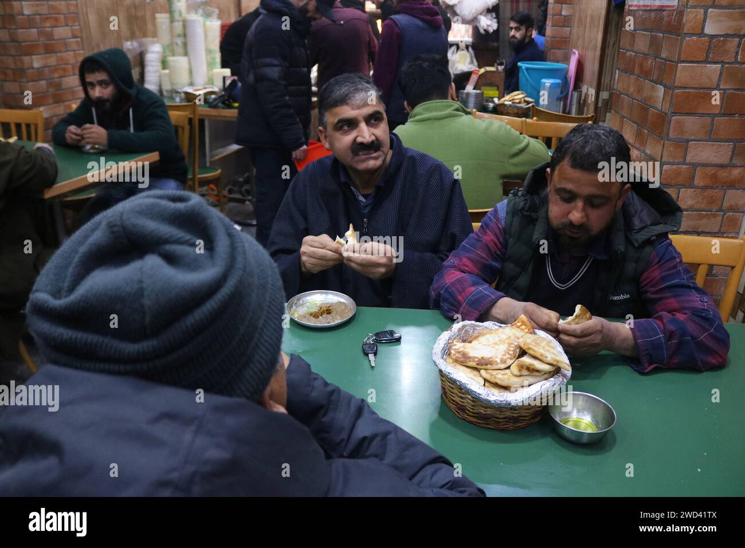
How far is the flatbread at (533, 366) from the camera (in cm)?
138.2
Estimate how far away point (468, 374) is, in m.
1.417
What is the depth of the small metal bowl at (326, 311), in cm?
207.0
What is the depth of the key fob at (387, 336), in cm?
179.5
